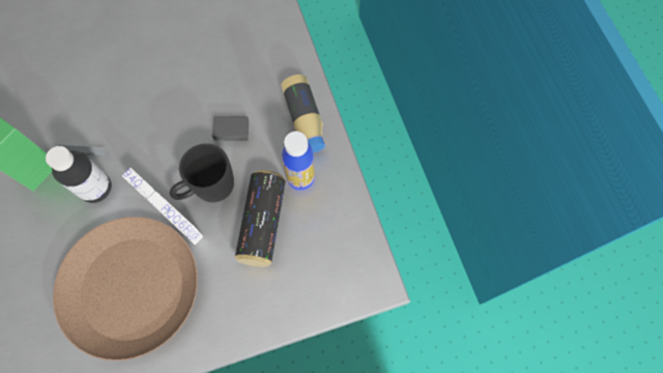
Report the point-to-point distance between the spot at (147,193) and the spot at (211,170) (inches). 4.4 in.
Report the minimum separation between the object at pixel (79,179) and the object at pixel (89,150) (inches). 1.1 in.
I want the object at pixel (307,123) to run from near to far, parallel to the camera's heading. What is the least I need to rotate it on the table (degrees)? 18°.
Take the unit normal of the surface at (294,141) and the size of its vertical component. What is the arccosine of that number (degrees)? 0°.
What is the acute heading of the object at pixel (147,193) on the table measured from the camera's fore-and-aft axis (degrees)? 50°.
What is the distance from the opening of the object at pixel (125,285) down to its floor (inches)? 0.9 in.
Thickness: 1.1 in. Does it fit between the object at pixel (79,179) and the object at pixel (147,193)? Yes.
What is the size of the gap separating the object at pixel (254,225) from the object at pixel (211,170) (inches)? 1.0 in.
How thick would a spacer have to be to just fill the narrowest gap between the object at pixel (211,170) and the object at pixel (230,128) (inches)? 1.6 in.
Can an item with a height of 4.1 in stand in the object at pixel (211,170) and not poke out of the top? No.
